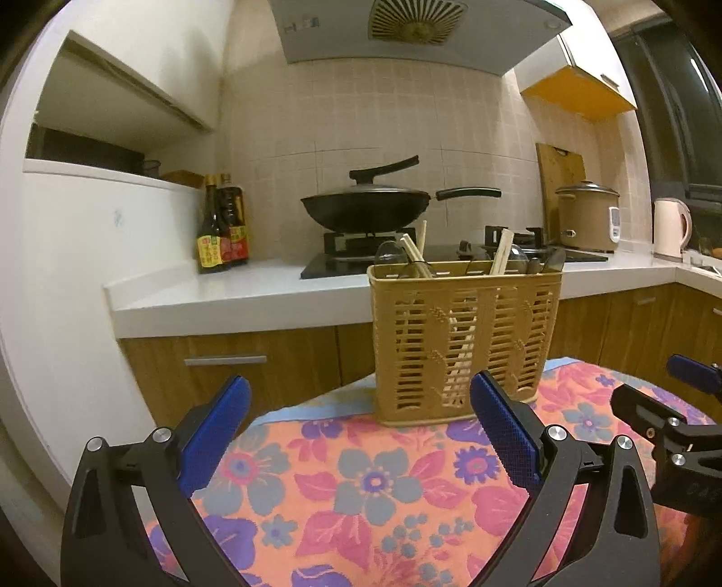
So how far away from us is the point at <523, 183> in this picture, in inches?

36.2 inches

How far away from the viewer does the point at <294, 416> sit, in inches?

10.5 inches

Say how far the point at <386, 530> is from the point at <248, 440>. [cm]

15.4 centimeters

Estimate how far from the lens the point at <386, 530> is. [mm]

139 millimeters

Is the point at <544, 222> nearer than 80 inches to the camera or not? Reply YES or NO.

YES

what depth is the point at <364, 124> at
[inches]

32.8 inches

